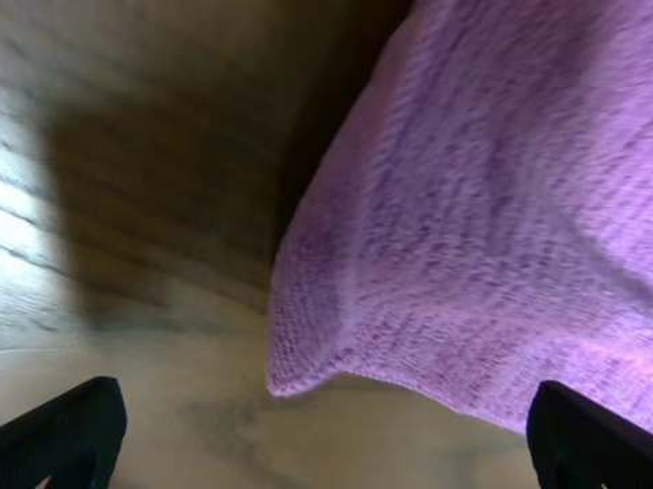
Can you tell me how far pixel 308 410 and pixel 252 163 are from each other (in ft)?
0.307

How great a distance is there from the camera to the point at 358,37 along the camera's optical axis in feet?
0.361

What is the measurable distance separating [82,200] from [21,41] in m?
0.036

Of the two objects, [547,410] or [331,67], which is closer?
[547,410]

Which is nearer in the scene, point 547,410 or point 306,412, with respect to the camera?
point 547,410

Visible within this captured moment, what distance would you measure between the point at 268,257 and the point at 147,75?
0.056m

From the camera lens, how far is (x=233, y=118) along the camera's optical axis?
10.9cm

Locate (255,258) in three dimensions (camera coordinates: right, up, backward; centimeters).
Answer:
(-2.1, -0.4, -12.7)

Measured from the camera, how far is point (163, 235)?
4.56 inches

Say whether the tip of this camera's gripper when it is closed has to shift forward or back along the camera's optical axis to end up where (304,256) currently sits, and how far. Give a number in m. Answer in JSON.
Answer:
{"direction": "forward", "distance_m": 0.024}

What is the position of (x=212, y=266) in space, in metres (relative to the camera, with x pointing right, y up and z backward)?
(-0.032, -0.006, -0.124)

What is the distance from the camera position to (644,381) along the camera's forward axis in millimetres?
207

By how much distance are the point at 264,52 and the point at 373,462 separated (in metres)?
0.162

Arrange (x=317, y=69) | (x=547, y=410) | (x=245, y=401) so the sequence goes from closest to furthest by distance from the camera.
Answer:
(x=547, y=410) → (x=317, y=69) → (x=245, y=401)

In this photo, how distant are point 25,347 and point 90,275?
0.092ft

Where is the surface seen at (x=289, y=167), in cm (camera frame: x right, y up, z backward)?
(-1.0, 2.1, -11.9)

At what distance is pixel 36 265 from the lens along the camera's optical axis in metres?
0.109

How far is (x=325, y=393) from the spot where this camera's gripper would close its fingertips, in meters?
0.066

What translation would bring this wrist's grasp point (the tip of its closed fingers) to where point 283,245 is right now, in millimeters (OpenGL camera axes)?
(-10, 34, -29)

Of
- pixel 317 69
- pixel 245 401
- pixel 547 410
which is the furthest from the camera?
pixel 245 401

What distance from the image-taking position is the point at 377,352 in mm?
147

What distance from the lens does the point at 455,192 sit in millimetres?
128

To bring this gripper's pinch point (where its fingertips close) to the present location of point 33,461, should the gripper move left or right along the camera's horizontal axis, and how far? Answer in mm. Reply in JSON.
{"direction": "left", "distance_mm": 43}

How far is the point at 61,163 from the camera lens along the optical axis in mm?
101

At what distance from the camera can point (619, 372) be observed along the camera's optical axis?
19.8 cm

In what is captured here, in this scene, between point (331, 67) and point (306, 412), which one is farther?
point (306, 412)
